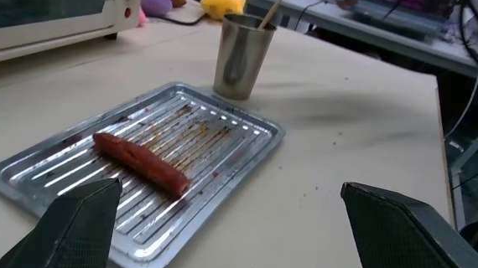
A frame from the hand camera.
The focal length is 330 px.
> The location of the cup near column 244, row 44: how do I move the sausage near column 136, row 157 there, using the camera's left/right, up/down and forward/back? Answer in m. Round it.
right 0.09 m / up 0.12 m / forward 0.10 m
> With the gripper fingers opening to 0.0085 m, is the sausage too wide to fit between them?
yes
